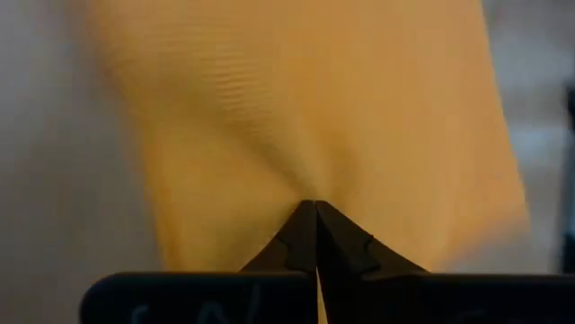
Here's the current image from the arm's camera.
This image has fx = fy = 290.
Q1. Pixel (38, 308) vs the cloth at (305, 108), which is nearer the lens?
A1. Pixel (38, 308).

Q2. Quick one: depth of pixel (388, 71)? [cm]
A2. About 14.1 cm.

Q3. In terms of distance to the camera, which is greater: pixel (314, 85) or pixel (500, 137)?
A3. Pixel (500, 137).

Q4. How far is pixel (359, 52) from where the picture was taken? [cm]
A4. About 13.2 cm.

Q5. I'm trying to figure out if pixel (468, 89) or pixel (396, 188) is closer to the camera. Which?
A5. Pixel (396, 188).

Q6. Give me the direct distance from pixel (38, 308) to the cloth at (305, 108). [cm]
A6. About 10.0 cm.

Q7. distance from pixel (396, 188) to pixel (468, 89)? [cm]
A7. About 8.5 cm.

